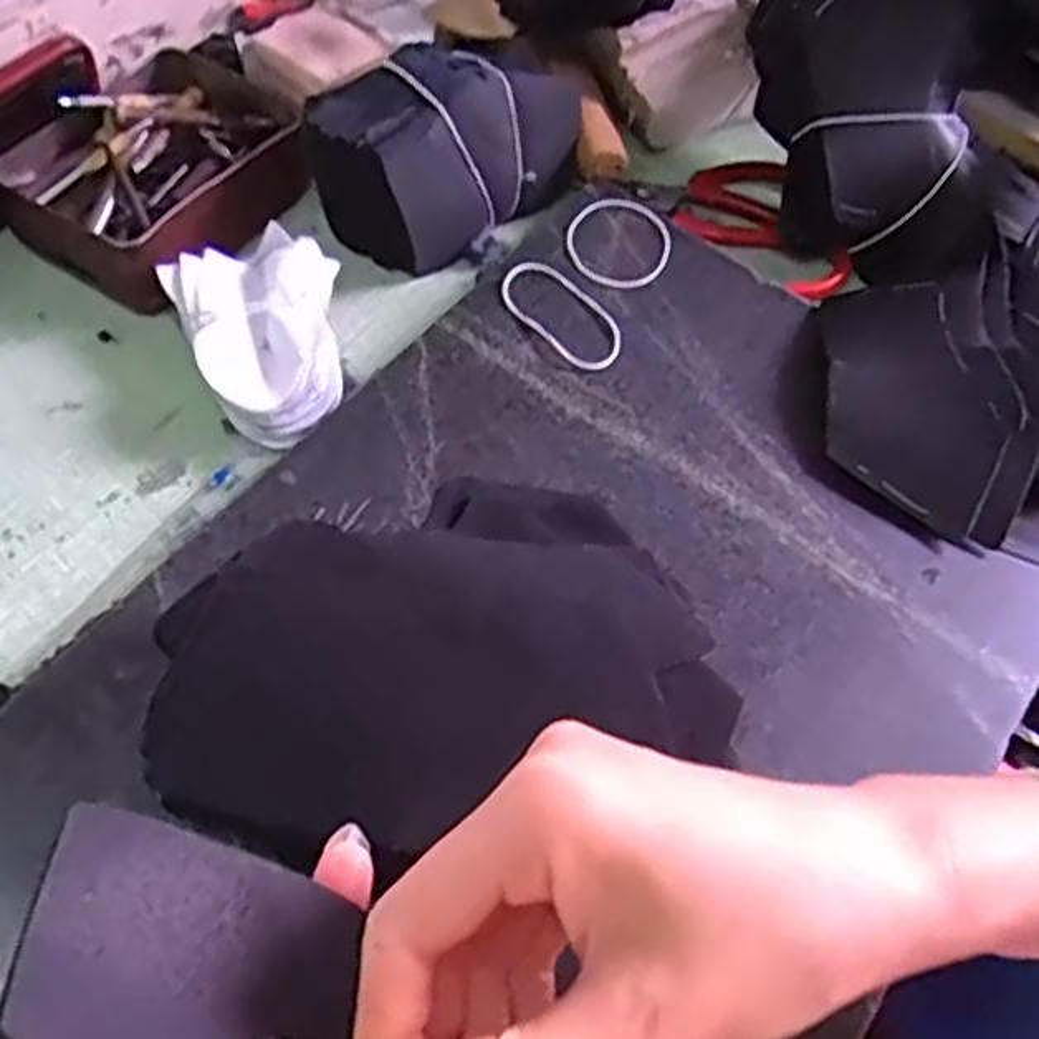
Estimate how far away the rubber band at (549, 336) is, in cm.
47.8
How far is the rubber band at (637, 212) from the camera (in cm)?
50.7
